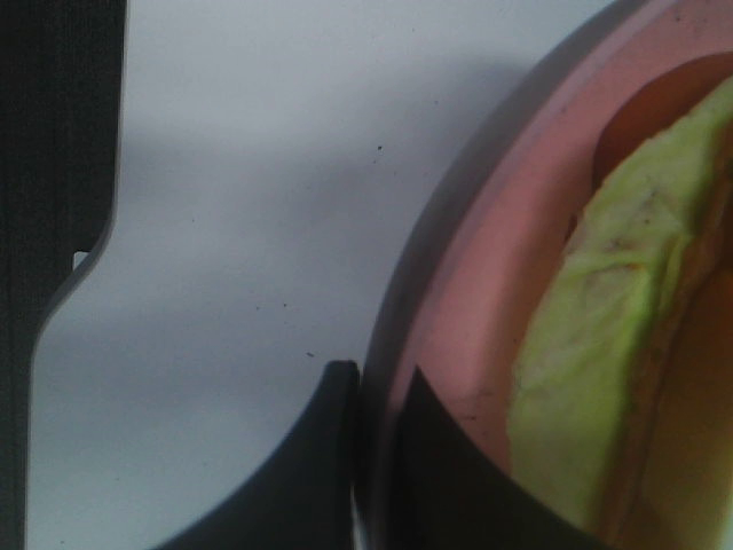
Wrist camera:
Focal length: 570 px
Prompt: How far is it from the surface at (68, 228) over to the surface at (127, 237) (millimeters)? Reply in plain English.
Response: ~20 millimetres

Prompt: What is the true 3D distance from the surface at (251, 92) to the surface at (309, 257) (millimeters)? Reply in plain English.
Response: Somewhere around 74 millimetres.

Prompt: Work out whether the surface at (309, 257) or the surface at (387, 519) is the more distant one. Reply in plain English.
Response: Looks like the surface at (309, 257).

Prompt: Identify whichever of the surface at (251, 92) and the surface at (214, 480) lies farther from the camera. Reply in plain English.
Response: It's the surface at (214, 480).

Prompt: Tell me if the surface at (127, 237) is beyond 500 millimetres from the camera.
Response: No.

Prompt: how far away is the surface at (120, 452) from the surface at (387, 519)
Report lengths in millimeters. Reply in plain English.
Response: My estimate is 190 millimetres.

